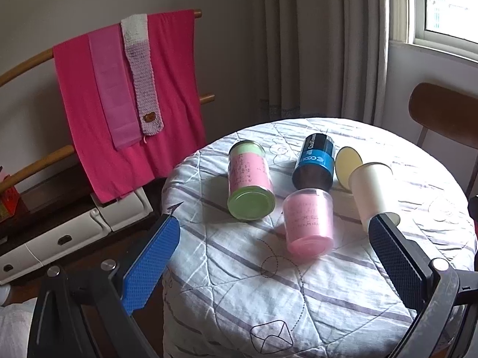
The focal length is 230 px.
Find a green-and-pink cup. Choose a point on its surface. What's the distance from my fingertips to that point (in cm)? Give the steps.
Where the fingertips would meet: at (272, 209), depth ≈ 13.1 cm
Green-and-pink cup: at (249, 186), depth ≈ 29.4 cm
Ahead = object depth − fingertip depth = 29.4 − 13.1 = 16.3 cm
Right of the fingertips ≈ -3.0 cm
Down from the fingertips ≈ 1.3 cm
Straight-line distance = √(ahead² + right² + down²) = √(16.3² + (-3.0)² + 1.3²) = 16.6 cm
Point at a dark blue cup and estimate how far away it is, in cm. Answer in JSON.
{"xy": [313, 162], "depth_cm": 34.1}
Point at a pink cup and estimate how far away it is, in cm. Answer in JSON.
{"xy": [309, 220], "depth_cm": 24.8}
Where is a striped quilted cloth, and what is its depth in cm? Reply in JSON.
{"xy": [314, 294], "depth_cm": 21.4}
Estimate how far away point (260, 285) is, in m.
0.228
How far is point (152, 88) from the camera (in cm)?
92.5
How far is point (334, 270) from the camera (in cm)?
23.9
